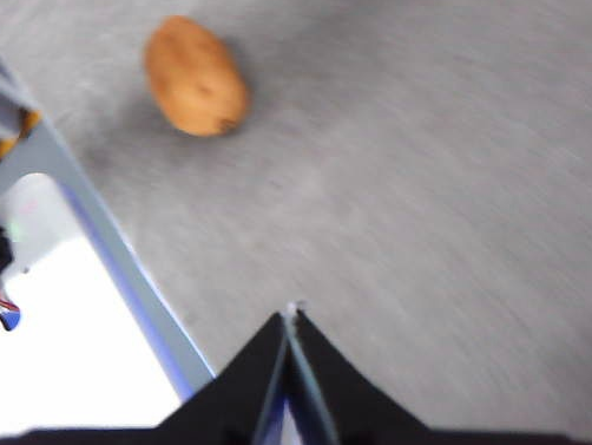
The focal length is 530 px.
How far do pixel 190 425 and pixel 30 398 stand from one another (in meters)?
0.368

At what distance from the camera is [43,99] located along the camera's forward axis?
482 millimetres

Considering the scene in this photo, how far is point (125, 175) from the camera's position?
42.0 centimetres

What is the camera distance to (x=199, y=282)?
365 mm

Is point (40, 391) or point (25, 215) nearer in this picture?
point (40, 391)

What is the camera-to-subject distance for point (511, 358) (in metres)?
0.283

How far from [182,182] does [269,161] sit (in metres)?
0.071

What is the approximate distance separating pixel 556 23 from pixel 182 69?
24.1cm

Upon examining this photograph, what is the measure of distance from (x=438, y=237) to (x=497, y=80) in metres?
0.106

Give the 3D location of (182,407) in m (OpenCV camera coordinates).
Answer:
(-0.018, 0.030, 0.085)

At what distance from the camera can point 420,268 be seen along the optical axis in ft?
1.032

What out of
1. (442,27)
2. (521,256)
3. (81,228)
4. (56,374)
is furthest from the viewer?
(81,228)

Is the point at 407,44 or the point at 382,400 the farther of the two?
the point at 407,44

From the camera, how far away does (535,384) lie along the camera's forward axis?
276 mm

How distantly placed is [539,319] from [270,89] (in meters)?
0.239

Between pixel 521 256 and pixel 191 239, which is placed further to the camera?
pixel 191 239

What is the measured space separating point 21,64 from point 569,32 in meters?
0.466

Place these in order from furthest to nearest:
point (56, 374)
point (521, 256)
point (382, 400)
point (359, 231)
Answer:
point (56, 374), point (359, 231), point (521, 256), point (382, 400)

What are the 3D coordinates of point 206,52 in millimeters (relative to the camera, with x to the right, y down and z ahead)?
(-62, -118, 368)

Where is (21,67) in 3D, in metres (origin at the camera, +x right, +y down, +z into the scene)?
(-0.261, -0.147, 0.507)

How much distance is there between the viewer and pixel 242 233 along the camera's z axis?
0.366 metres

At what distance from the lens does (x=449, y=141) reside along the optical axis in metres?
0.332

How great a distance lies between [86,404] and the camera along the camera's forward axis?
368mm
